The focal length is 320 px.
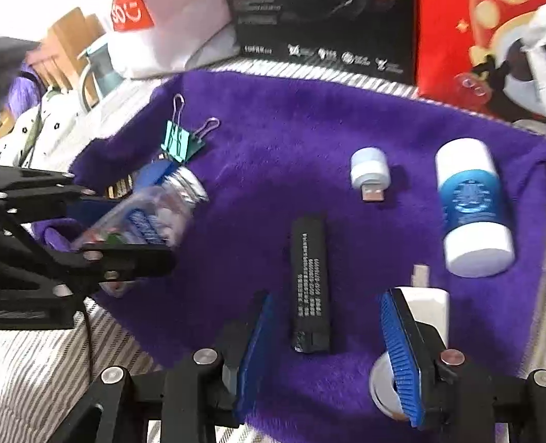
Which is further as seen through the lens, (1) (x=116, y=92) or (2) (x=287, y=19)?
(1) (x=116, y=92)

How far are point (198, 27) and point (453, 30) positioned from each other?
276 millimetres

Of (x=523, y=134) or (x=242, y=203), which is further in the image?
(x=242, y=203)

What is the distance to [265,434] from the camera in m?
0.13

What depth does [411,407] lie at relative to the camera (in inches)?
2.59

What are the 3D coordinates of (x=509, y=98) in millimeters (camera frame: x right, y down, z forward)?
(173, -94, 176)

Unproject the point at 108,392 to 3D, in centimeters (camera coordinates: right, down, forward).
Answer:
(-4.4, 4.3, 6.5)

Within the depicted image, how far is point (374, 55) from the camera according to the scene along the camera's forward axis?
0.25 meters

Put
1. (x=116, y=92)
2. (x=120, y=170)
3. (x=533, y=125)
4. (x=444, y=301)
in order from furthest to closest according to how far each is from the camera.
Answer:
(x=116, y=92) → (x=120, y=170) → (x=533, y=125) → (x=444, y=301)

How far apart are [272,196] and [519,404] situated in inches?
7.26

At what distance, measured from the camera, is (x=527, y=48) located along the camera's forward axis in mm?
128

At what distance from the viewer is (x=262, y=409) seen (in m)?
0.14

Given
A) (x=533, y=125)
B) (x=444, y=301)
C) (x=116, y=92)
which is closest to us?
(x=444, y=301)

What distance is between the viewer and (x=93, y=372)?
0.597ft

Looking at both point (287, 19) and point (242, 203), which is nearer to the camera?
point (242, 203)

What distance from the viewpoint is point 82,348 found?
0.20 meters

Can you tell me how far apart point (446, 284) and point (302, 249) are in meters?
0.08

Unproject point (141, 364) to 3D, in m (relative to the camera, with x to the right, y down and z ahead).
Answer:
(-0.088, 0.090, 0.177)

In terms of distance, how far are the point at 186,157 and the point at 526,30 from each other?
0.886ft

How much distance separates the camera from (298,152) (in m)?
0.23

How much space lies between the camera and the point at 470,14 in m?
0.15

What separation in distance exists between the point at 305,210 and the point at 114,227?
11.6cm

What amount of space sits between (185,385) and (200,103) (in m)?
0.27
